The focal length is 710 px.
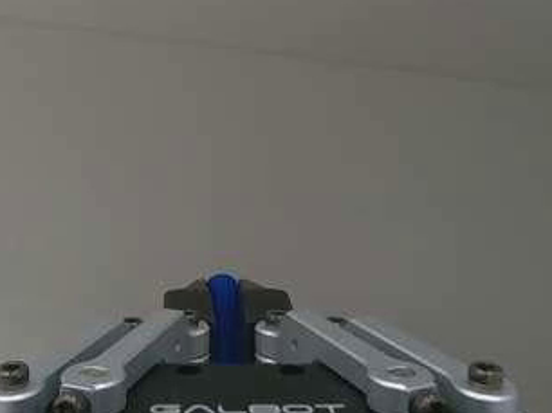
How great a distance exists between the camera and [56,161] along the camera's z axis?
370 mm

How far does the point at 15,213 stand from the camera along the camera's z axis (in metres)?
0.37

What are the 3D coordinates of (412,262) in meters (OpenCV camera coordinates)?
(0.068, 0.028, 0.376)

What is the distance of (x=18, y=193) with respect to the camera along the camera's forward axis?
368mm

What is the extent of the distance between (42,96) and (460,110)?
0.727 ft

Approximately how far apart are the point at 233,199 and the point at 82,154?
0.09 m

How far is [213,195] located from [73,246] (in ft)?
0.26

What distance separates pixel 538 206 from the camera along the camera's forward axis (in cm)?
37.7

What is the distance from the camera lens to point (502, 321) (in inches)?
14.81

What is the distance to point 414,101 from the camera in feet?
1.23

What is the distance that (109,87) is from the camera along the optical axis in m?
0.37

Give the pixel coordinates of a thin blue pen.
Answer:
(222,307)

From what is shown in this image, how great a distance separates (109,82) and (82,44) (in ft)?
0.09

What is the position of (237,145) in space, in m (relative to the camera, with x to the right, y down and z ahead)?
(-0.021, -0.033, 0.374)

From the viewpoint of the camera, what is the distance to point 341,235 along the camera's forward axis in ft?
1.23
